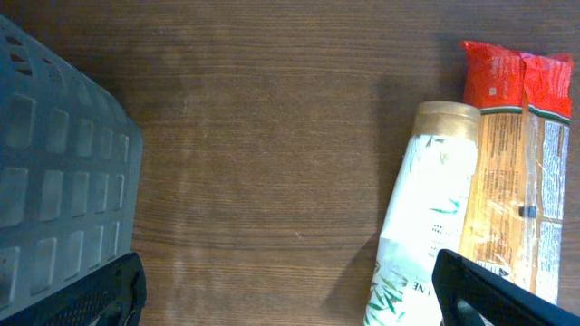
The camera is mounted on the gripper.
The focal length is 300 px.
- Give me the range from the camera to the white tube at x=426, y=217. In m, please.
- The distance between the lens and the white tube at x=426, y=217 is 0.230 meters.
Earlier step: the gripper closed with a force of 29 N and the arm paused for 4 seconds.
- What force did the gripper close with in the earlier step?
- 29 N
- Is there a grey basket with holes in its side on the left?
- Yes, a grey basket with holes in its side is on the left.
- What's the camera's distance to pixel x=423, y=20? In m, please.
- Pixel x=423, y=20 is at a depth of 0.279 meters.
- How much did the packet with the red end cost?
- Can't tell from the photo.
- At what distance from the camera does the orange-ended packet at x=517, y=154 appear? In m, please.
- Judging by eye, the orange-ended packet at x=517, y=154 is 0.223 meters from the camera.
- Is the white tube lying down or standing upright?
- The white tube is lying down on its side.
